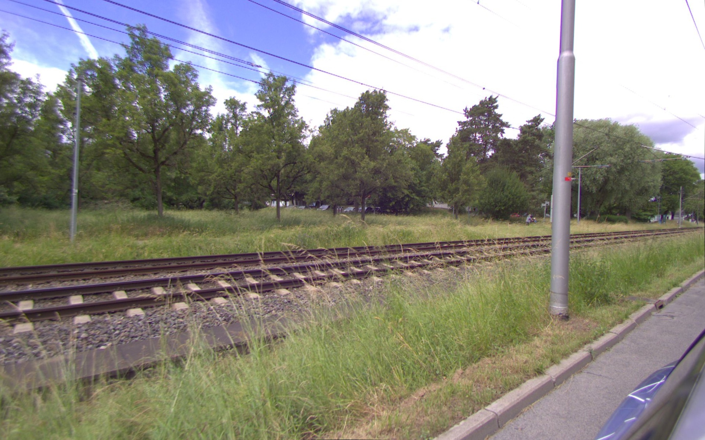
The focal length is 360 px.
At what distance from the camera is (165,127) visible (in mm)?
17614

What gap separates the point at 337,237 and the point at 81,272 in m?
12.0

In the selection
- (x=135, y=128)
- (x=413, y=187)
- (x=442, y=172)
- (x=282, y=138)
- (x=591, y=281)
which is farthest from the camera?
(x=413, y=187)

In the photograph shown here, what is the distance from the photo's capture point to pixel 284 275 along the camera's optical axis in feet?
29.0

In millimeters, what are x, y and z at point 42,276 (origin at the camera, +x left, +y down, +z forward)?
(6161, 1178, 7364)

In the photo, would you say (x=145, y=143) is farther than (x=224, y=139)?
No

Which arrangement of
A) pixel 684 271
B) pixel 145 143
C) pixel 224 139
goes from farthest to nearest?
pixel 224 139 → pixel 145 143 → pixel 684 271

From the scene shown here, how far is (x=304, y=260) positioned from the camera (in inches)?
450

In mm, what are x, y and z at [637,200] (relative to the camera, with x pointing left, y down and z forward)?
(-59516, -3050, 74982)

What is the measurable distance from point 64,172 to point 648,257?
33378mm

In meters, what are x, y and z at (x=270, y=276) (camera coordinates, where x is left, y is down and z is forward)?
(1.83, 1.37, 8.56)

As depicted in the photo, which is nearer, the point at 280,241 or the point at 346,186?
the point at 280,241

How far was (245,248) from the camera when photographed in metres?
15.8

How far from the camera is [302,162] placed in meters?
22.2

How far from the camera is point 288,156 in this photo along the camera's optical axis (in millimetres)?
23641

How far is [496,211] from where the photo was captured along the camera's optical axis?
4560 cm

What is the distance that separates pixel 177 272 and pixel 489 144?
5498 centimetres

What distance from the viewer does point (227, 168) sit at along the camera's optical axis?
27502 mm

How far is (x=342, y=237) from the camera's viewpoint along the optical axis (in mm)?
19201

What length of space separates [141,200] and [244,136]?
2658 cm

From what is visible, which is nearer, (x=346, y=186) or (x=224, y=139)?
(x=346, y=186)

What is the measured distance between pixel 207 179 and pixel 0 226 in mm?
16162

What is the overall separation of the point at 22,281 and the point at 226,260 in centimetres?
489
